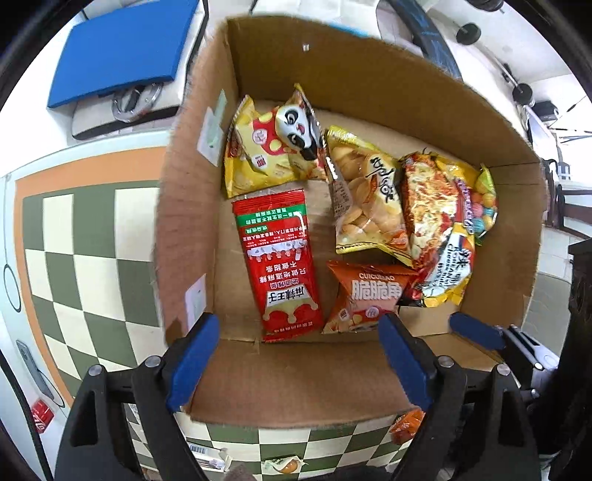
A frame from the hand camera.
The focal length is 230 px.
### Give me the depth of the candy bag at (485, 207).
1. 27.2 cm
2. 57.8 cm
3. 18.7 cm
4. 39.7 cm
3

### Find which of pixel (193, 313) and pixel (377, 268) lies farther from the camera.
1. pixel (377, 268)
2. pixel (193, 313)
1

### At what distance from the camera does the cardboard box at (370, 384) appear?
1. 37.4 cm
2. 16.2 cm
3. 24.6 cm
2

